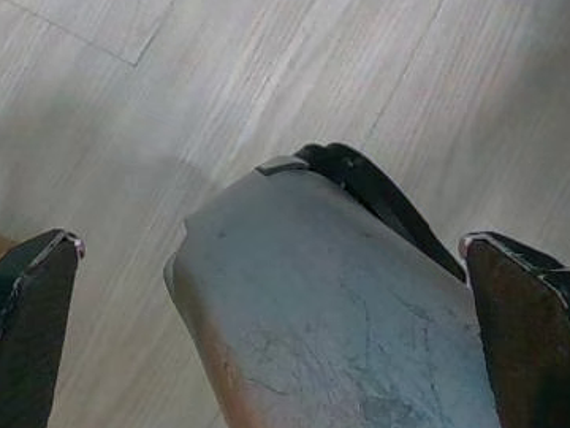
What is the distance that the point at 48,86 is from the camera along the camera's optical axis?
523 millimetres

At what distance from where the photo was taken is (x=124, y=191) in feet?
1.660

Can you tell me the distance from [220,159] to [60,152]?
13.2 cm

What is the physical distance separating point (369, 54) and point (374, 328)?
42.7cm

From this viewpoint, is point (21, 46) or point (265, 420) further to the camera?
point (21, 46)

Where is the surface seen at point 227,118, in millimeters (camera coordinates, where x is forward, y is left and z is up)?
(514, 47, 77)

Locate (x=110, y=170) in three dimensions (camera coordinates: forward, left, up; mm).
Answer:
(509, 141, 36)

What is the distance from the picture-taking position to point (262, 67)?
52.2cm

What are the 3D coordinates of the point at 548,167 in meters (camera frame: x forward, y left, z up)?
(0.499, -0.196, 0.036)

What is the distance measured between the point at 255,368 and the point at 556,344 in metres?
0.064

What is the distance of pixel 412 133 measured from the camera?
0.505 meters

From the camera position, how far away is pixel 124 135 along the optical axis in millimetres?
514

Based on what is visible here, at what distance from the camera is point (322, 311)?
0.133m

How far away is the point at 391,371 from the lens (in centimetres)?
11.7

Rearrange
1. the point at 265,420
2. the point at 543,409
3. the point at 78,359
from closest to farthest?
the point at 543,409
the point at 265,420
the point at 78,359

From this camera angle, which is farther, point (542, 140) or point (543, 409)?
point (542, 140)

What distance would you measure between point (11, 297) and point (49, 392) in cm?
1.9

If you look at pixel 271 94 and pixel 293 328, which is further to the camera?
pixel 271 94

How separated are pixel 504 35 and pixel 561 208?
143mm

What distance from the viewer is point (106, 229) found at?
1.642 feet

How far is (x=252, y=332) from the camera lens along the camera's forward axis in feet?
0.456

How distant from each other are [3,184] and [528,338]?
0.491 metres

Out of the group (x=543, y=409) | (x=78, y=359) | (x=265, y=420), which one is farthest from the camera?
(x=78, y=359)
